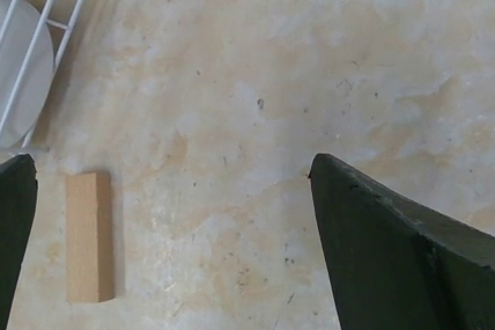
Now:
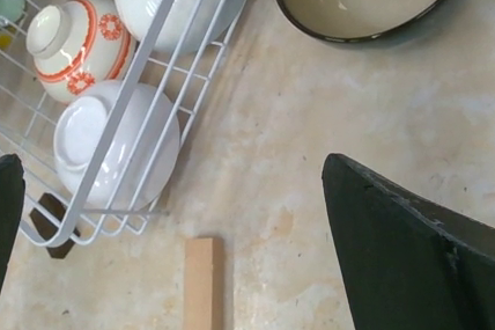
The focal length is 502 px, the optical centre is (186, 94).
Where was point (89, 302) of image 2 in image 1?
out of view
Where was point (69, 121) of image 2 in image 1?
out of view
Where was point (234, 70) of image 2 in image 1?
out of view
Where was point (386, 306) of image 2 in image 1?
on the gripper
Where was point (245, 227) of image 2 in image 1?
[134, 157]
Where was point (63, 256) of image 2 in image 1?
out of view
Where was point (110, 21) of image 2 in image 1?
out of view
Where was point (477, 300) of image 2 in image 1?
on the gripper
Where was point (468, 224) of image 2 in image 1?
on the gripper
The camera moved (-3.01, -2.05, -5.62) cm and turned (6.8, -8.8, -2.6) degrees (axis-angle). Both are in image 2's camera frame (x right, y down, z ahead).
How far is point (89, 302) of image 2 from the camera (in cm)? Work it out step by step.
In image 1: out of view, so can't triangulate
Estimated depth ≈ 42.7 cm
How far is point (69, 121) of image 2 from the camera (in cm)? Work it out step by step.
In image 1: out of view, so can't triangulate
Estimated depth ≈ 39.5 cm
